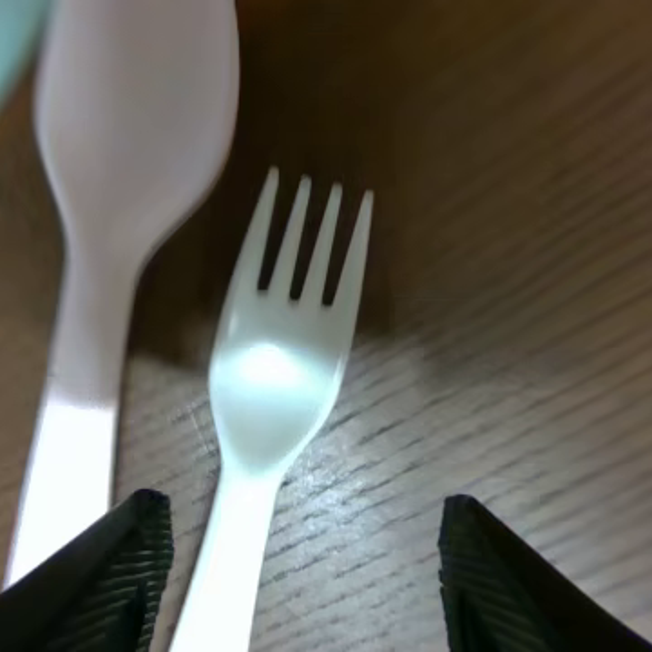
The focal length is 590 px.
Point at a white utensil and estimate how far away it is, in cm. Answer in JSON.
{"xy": [281, 337], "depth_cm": 11.8}
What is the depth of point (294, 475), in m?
0.127
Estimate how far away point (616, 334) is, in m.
0.115
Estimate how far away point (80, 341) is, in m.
0.120
